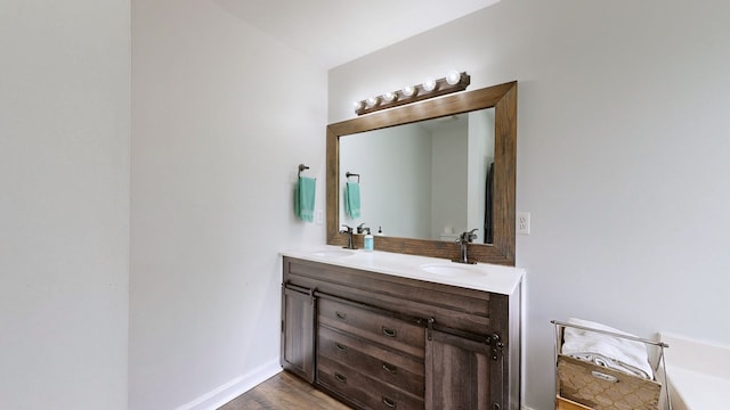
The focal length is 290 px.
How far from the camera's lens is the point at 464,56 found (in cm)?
196

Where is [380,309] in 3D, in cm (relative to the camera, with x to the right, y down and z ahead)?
(9, 61, 169)

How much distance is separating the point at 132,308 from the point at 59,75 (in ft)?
4.62

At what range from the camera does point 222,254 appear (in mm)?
1912

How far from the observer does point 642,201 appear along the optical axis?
1426mm

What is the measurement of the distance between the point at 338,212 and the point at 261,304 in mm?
976

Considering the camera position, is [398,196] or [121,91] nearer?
[121,91]

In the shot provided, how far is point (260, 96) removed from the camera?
2129mm

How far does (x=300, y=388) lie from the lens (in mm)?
2037

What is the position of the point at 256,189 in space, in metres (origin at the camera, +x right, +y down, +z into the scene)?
(-0.79, -0.11, 2.11)

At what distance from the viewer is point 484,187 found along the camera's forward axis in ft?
6.22

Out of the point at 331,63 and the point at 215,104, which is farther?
the point at 331,63

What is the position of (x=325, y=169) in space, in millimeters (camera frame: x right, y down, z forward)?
(-363, -332, 2664)

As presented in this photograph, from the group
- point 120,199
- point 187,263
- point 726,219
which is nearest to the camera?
point 120,199

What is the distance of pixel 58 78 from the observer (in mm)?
527

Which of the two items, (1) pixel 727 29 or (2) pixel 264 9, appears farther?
(2) pixel 264 9

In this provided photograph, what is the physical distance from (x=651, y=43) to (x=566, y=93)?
382 mm

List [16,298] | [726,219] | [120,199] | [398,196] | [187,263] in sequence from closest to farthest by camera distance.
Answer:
[16,298], [120,199], [726,219], [187,263], [398,196]

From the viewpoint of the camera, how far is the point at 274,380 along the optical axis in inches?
84.1

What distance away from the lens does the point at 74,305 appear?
1.77ft

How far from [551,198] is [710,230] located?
62 cm

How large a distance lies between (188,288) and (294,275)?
27.4 inches

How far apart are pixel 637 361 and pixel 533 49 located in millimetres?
1665
